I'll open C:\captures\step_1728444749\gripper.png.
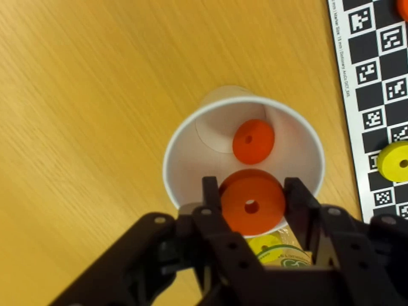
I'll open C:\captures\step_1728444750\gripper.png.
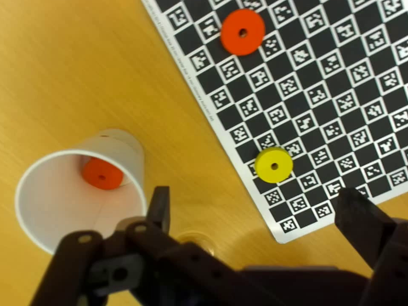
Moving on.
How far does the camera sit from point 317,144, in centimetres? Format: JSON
{"value_cm": 30.9}

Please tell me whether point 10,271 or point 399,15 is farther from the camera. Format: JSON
{"value": "point 10,271"}

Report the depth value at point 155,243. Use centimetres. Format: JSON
{"value_cm": 10.5}

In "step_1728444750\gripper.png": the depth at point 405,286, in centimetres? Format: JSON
{"value_cm": 8.2}

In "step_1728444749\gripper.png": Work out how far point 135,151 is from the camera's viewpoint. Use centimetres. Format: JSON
{"value_cm": 28.7}

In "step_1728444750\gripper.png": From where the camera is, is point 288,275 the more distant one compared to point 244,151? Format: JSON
{"value": false}

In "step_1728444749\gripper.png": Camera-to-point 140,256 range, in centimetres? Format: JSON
{"value_cm": 9.8}

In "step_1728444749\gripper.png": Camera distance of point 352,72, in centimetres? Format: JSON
{"value_cm": 25.1}

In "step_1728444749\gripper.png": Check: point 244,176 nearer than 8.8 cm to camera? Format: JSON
{"value": false}

